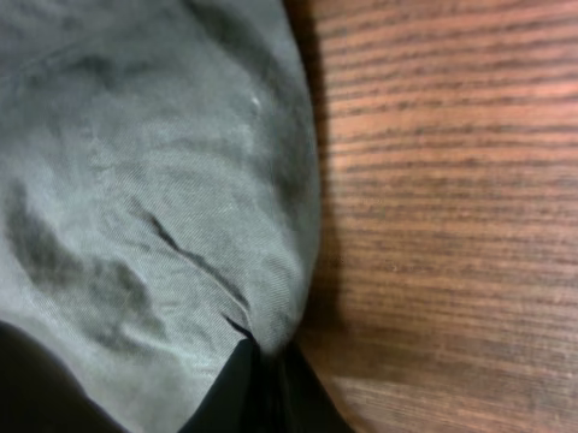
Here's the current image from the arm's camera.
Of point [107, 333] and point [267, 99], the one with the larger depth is point [107, 333].
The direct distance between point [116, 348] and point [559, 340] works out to 0.117 meters.
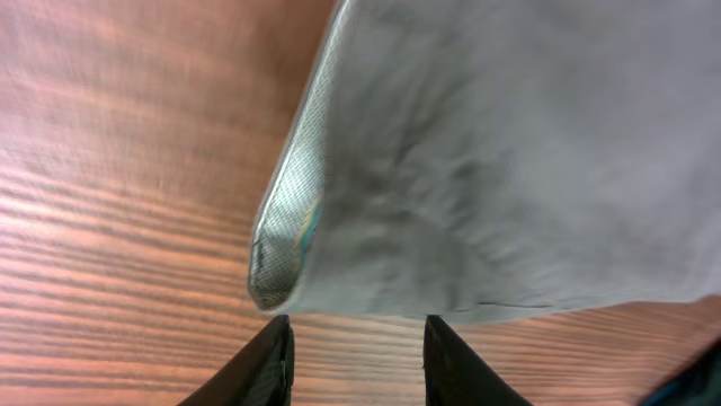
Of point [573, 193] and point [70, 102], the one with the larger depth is point [573, 193].
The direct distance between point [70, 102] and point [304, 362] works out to 0.159 meters.
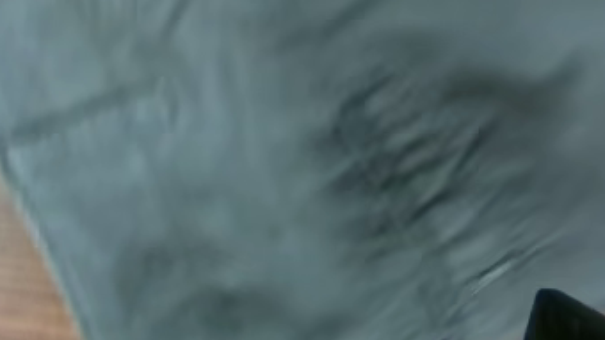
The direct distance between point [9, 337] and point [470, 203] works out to 0.180 meters.
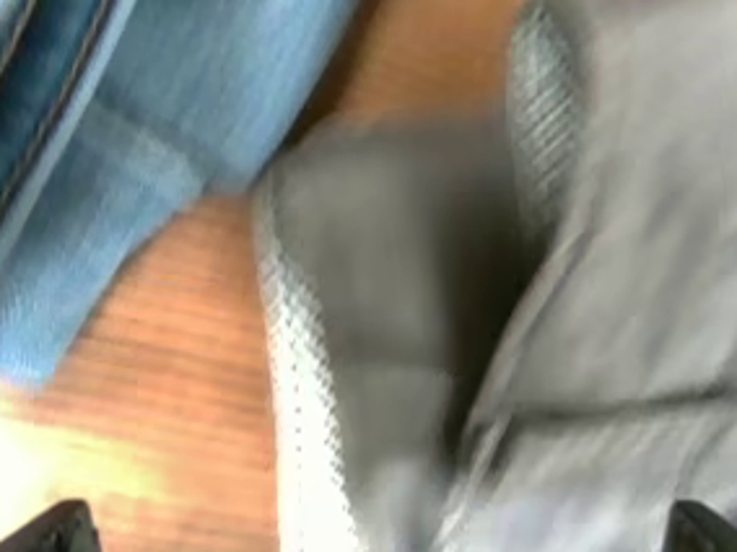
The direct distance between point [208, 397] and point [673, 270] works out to 0.077 meters.
